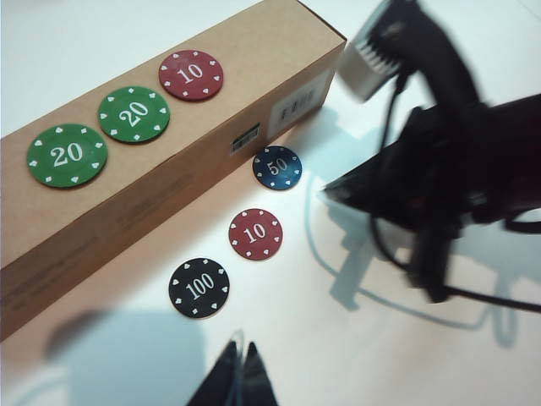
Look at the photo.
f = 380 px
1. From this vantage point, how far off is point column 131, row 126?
Close to 213 millimetres.
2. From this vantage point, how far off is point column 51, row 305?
Close to 232 millimetres.
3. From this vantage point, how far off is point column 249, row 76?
Close to 244 millimetres.
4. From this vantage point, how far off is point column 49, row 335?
Close to 225 millimetres.
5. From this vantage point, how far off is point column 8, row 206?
Close to 186 millimetres.
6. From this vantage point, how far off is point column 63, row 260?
Close to 208 millimetres.
